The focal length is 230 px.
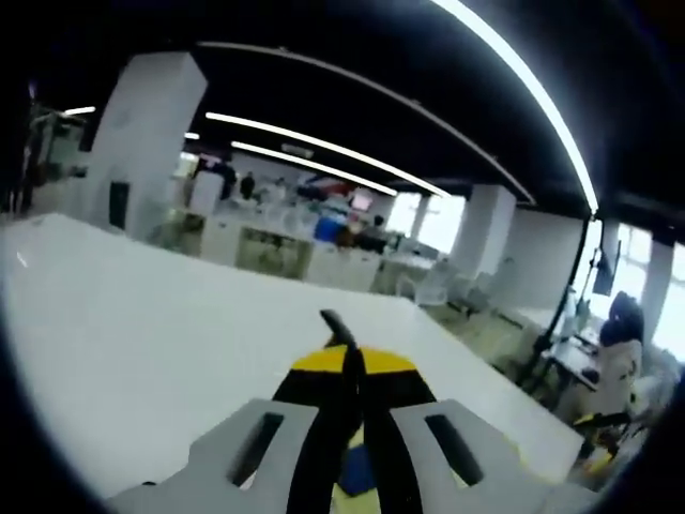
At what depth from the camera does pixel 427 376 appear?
55.3cm

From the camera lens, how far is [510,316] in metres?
3.77

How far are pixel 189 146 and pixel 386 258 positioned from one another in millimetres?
6017

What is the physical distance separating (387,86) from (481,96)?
1145mm

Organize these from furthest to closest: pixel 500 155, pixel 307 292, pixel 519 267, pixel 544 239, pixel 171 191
pixel 519 267
pixel 544 239
pixel 500 155
pixel 171 191
pixel 307 292

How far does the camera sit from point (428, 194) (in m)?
5.44

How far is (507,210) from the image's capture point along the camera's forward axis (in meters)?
3.74

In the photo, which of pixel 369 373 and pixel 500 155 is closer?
pixel 369 373

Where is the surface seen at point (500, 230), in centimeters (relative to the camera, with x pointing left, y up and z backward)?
(-292.0, 38.6, -376.1)

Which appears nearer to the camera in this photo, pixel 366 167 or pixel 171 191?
pixel 171 191

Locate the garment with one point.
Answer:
[353, 471]

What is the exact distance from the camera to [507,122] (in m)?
2.06

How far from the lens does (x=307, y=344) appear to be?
57.6cm

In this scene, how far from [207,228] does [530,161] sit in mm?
4484

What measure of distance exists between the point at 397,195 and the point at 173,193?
15.746ft

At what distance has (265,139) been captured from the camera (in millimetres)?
5249

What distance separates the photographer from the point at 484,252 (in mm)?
3707

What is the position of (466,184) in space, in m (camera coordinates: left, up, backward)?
(-2.622, 1.503, -4.580)
